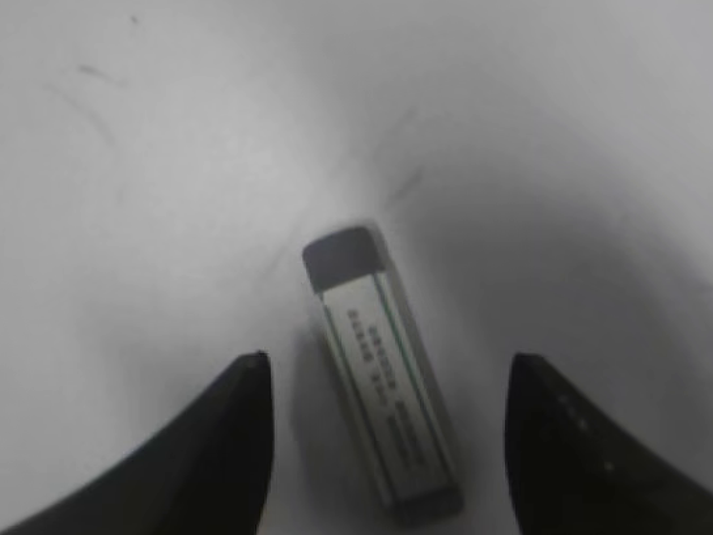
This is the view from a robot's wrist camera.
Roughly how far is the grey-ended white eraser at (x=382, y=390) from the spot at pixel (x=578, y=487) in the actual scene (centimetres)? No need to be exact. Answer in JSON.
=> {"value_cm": 5}
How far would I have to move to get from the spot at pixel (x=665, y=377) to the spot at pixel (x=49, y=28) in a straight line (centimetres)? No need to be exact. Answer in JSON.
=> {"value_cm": 15}
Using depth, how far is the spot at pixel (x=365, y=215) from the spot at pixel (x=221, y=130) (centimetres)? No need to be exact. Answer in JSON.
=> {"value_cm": 4}
